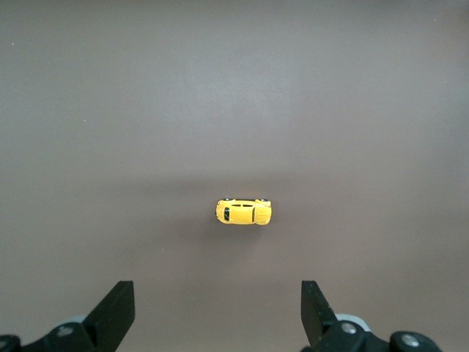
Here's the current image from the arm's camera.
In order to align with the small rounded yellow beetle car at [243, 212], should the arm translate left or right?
right
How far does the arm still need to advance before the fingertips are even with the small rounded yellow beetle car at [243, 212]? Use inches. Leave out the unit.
14.2
